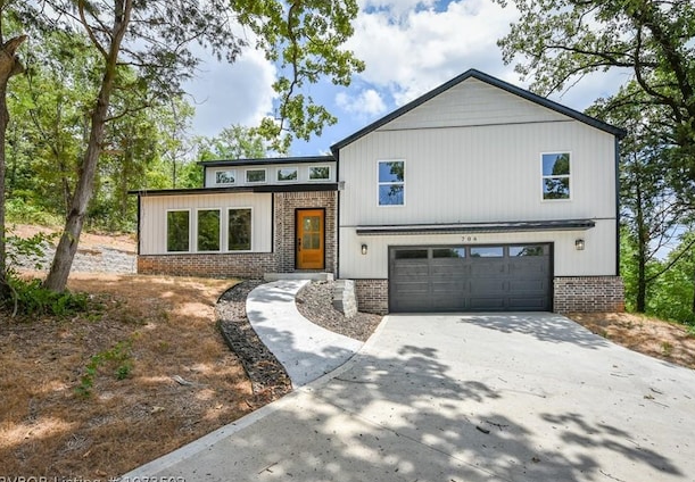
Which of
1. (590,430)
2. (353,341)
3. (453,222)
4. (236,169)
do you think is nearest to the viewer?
(590,430)

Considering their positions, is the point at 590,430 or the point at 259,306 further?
the point at 259,306

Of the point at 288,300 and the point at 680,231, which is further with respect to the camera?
the point at 680,231

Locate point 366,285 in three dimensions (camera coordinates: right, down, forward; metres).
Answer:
(0.57, 1.34, 10.36)

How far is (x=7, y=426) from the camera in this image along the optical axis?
9.28ft

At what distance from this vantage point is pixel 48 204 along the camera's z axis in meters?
19.0

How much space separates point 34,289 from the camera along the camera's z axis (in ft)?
17.1

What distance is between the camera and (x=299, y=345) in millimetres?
5613

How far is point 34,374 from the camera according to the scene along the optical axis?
363 cm

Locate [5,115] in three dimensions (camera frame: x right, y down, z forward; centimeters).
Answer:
(-533, -196, 533)

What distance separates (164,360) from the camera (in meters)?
4.46

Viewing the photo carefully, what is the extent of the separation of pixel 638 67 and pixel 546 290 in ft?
24.5

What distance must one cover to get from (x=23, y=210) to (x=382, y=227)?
17.0 m

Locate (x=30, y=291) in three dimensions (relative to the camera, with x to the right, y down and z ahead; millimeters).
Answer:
(-4726, 752, 5109)

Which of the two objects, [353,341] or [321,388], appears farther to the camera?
[353,341]

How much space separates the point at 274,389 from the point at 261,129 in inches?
403

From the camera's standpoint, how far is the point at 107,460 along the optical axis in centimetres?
257

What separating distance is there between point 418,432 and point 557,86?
1382 centimetres

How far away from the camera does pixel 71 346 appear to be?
437 centimetres

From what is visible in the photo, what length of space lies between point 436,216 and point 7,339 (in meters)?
9.36

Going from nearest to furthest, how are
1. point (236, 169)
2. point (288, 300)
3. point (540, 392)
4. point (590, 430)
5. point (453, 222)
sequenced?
point (590, 430), point (540, 392), point (288, 300), point (453, 222), point (236, 169)

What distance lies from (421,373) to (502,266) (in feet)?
20.5

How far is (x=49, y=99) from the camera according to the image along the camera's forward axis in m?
16.7
